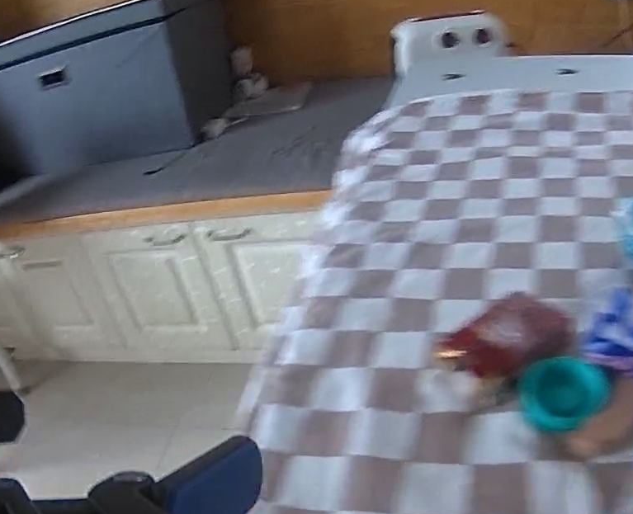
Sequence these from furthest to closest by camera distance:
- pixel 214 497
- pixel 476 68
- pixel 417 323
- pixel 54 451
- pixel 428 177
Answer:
pixel 54 451, pixel 476 68, pixel 428 177, pixel 417 323, pixel 214 497

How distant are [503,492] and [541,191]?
13.70 inches

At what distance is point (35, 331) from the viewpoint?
1709 millimetres

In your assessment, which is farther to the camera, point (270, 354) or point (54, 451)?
point (54, 451)

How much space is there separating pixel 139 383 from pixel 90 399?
0.160 metres

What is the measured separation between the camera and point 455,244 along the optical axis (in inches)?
20.95

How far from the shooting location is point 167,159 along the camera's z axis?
1.437m

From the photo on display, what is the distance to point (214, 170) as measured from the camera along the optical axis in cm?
132.4

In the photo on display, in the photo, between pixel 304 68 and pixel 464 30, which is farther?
pixel 304 68

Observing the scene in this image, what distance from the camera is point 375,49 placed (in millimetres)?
1587

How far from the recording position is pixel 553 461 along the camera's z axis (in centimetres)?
32.6

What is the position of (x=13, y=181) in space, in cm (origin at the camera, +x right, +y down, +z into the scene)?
(-89.1, -22.2, 162.2)

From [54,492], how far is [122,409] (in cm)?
29.8

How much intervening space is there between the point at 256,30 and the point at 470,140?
1.109 m

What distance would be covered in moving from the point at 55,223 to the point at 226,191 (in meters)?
0.477

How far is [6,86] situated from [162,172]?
0.576 m

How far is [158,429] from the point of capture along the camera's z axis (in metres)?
1.458

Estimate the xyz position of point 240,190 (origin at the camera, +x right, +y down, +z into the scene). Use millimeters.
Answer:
(-154, -131, 1223)

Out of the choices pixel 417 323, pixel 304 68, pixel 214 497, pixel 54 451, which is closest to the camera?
pixel 214 497

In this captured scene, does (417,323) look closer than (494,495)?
No

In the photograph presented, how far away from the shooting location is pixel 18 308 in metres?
1.668

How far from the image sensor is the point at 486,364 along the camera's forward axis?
37.4 centimetres

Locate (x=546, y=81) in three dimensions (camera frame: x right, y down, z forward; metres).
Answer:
(0.328, -0.265, 0.835)
